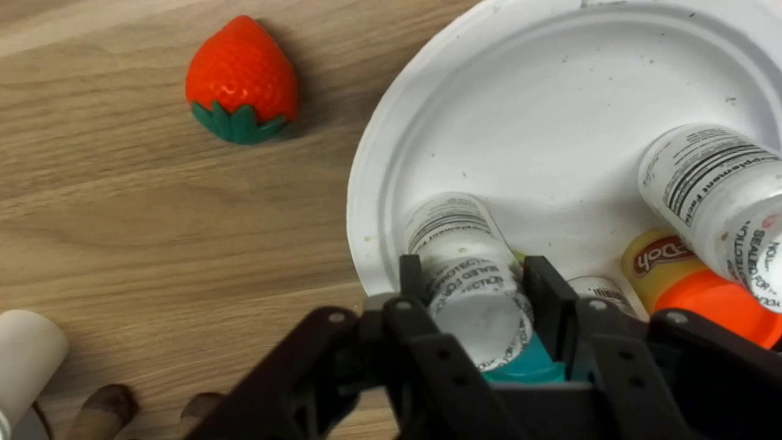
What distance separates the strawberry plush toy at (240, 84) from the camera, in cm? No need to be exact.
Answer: 16 cm
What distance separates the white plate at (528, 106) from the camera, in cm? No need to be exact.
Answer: 20 cm
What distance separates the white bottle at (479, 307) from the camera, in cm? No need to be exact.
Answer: 15 cm
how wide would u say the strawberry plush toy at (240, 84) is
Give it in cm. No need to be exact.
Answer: 4 cm
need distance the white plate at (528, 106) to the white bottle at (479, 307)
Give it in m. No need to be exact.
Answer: 0.10 m
